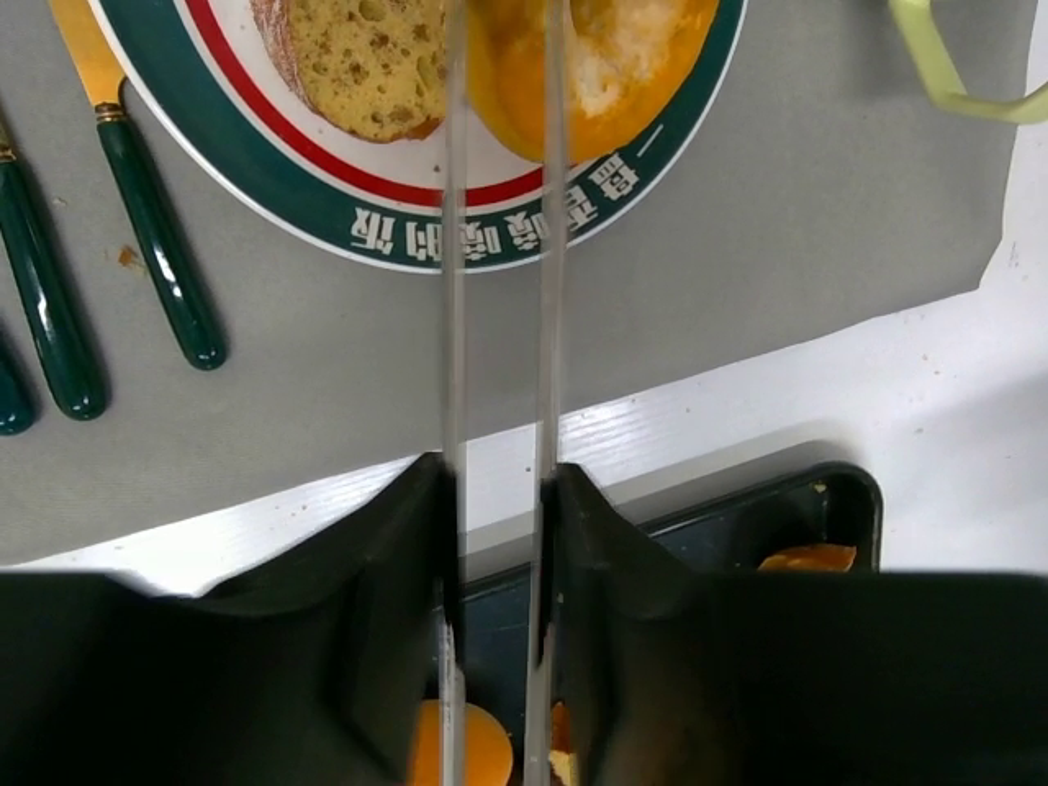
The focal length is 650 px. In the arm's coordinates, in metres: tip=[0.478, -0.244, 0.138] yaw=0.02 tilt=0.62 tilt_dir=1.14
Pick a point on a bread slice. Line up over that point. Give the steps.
Bread slice: at (369, 58)
Where the gripper would land: (427, 353)
Error right in the image: about -0.017 m
Error up in the image: about 0.097 m
Image right, in the arm's axes = (cos(yaw), sin(yaw)) = (cos(0.02), sin(0.02)) = (1.000, 0.020)
Image up, in the arm's axes = (-sin(yaw), cos(yaw)) = (-0.020, 1.000)
Move = error right * image right + error up * image up = -0.017 * (1.000, 0.020) + 0.097 * (-0.020, 1.000) = (-0.019, 0.097) m
Target = tip + move = (0.478, -0.244) + (-0.019, 0.097) = (0.459, -0.147) m
Length of the move = sqrt((-0.019)^2 + 0.097^2) = 0.099 m
Already lined up (within 0.02 m)? 0.099 >= 0.02, so no
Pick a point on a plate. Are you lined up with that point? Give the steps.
Plate: at (492, 230)
Where the gripper would land: (427, 353)
Error right in the image: about 0.022 m
Error up in the image: about 0.047 m
Image right, in the arm's axes = (cos(yaw), sin(yaw)) = (cos(0.02), sin(0.02)) = (1.000, 0.020)
Image up, in the arm's axes = (-sin(yaw), cos(yaw)) = (-0.020, 1.000)
Move = error right * image right + error up * image up = 0.022 * (1.000, 0.020) + 0.047 * (-0.020, 1.000) = (0.021, 0.047) m
Target = tip + move = (0.478, -0.244) + (0.021, 0.047) = (0.499, -0.197) m
Length of the move = sqrt(0.021^2 + 0.047^2) = 0.051 m
Lined up (within 0.02 m)? 0.051 >= 0.02, so no
